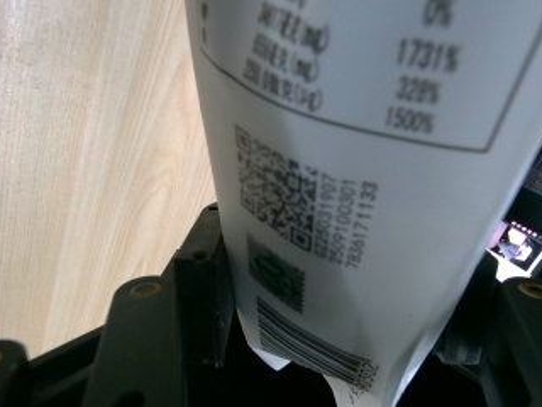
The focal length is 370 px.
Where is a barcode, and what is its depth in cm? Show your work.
Position in the image: (288, 341)
Edge pixels: (259, 322), (370, 385)
Size in the image = sqrt((370 - 259)^2 + (385 - 322)^2) = 128 px
Real size ≈ 2.8 cm
Depth = focal length * real size / size in the image = 370 * 2.8 / 128 = 8.1 cm
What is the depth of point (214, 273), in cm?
7.5
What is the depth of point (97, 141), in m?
0.198
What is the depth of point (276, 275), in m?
0.072
